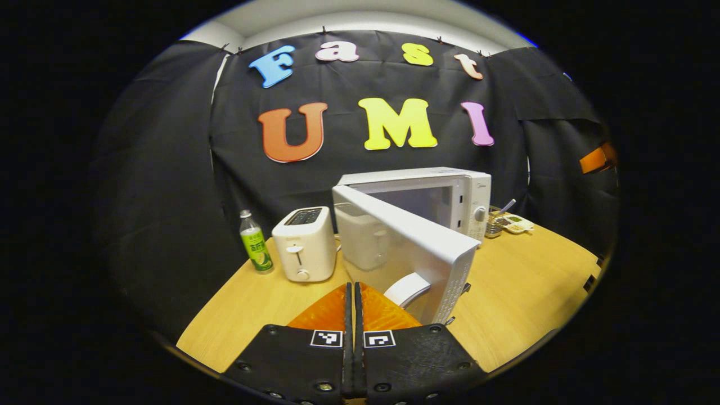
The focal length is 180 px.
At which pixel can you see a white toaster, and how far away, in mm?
[304, 243], 358 mm

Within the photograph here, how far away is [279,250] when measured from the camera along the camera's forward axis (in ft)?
1.183

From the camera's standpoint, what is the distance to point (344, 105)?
2.191ft

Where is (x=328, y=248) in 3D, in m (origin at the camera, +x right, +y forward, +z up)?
(-0.073, 0.414, -0.118)

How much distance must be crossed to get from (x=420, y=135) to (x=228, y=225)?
96.8 cm

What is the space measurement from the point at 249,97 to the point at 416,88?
0.795m

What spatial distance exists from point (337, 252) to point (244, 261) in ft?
1.682

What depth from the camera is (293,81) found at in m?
0.593

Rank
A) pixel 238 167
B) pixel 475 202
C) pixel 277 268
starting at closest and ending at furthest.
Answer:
pixel 475 202 → pixel 277 268 → pixel 238 167

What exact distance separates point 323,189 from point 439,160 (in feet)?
1.808

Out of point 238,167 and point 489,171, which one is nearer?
point 238,167

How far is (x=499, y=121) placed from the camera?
70.3 cm

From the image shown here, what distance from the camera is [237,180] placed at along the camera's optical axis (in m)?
0.624

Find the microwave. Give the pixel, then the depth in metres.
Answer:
(444, 194), 0.459 metres

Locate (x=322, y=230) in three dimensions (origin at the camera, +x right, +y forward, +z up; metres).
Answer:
(-0.082, 0.386, -0.064)

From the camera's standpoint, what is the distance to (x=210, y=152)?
0.534 meters

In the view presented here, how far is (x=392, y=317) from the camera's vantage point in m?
0.086

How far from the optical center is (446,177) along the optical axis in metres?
0.402

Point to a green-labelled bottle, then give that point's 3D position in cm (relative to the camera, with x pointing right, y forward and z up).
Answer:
(256, 241), at (-25.4, 38.6, -10.2)

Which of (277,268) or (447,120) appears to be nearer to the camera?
(277,268)
